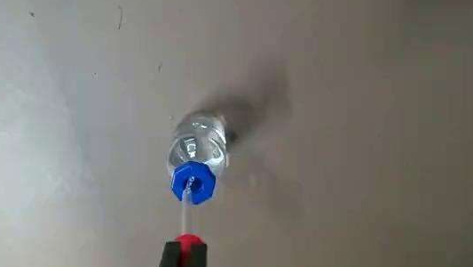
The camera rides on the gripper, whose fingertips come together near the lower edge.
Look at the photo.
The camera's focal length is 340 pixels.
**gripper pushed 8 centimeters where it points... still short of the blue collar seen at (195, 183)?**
Yes

